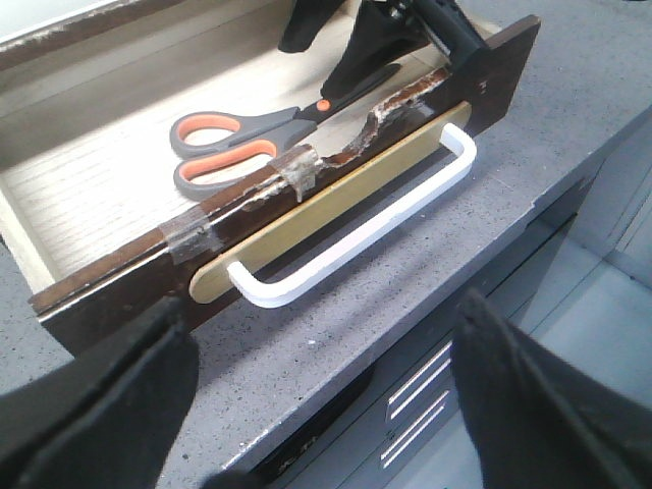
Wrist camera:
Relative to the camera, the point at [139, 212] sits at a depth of 0.318 m.
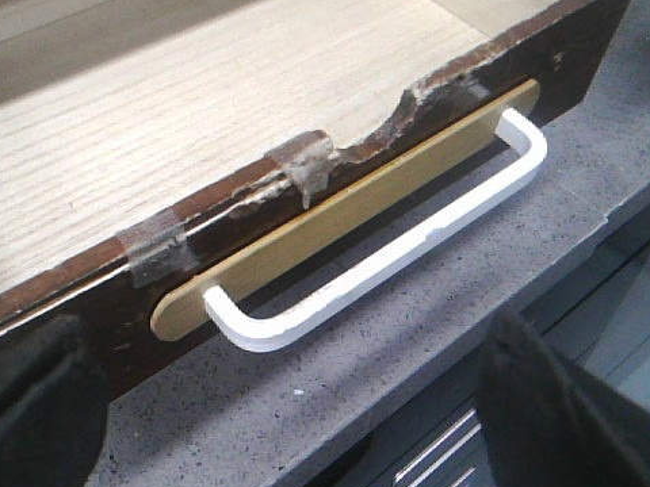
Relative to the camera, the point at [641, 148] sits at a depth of 0.490 m.
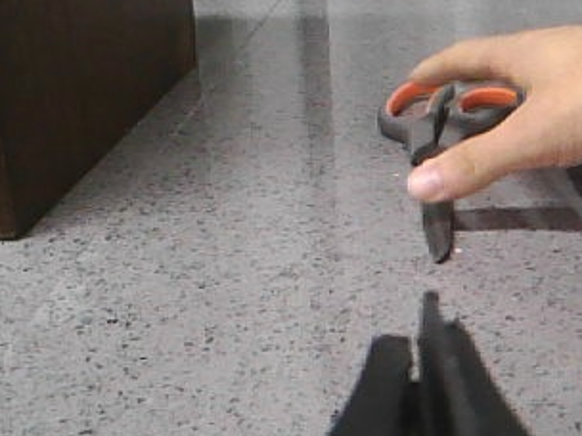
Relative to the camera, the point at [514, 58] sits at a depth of 0.374 m.
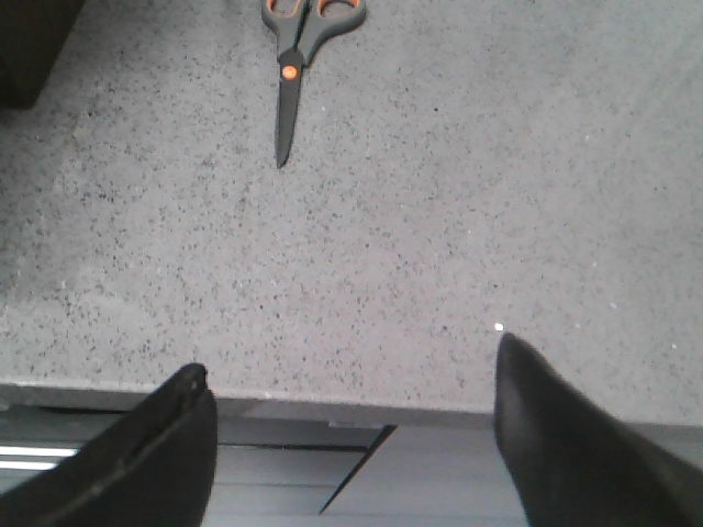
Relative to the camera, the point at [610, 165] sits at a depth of 0.391 m.
